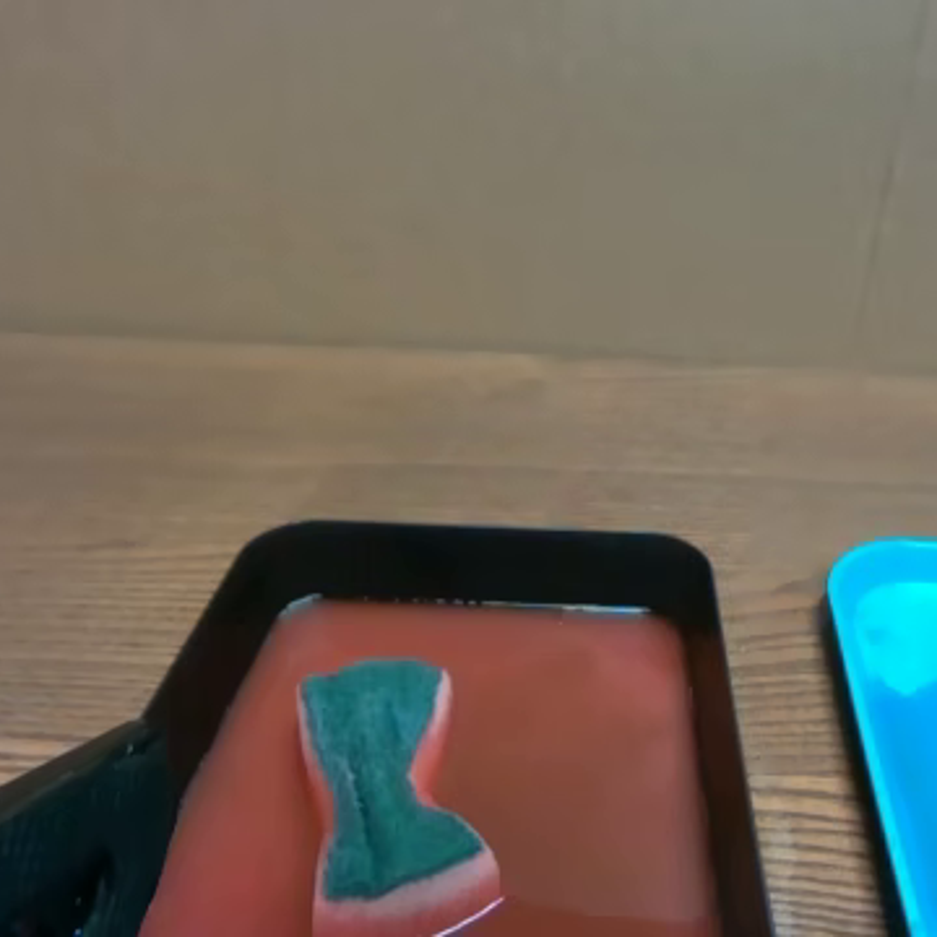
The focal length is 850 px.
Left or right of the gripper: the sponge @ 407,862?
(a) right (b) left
b
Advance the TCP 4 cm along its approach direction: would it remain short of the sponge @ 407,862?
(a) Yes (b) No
a
